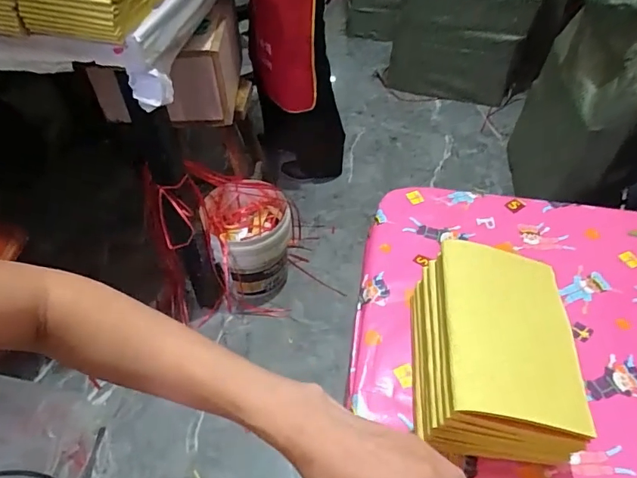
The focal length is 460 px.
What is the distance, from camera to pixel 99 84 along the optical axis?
3.444 ft

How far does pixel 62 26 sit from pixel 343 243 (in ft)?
3.31

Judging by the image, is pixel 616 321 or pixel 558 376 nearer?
pixel 558 376

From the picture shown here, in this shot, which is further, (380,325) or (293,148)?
(293,148)

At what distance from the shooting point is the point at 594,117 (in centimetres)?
121.5

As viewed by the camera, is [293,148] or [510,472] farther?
[293,148]

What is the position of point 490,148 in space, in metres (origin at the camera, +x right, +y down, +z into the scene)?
(0.690, -0.362, 1.848)

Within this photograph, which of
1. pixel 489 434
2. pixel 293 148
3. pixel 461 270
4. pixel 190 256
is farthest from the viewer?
pixel 293 148

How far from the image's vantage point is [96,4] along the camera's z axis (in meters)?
0.69

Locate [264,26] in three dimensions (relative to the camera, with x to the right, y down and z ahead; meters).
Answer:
(-0.160, -0.628, 1.364)

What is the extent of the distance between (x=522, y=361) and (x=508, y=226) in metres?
0.24

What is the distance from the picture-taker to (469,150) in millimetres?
1791

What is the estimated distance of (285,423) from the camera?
301mm

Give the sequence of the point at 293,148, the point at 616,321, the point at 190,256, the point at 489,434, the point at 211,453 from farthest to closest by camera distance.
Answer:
the point at 293,148, the point at 190,256, the point at 211,453, the point at 616,321, the point at 489,434

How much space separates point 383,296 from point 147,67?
58.7cm

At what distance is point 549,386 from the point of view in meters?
0.36

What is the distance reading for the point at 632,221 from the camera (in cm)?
55.7

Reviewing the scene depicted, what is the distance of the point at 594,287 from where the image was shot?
51.1 cm

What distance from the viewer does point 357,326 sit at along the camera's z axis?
1.619ft

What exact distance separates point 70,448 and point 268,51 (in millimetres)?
1109

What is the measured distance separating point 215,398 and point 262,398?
0.107ft

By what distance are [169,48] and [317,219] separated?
32.60 inches

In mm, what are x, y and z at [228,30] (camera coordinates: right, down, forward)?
(-284, -661, 1462)
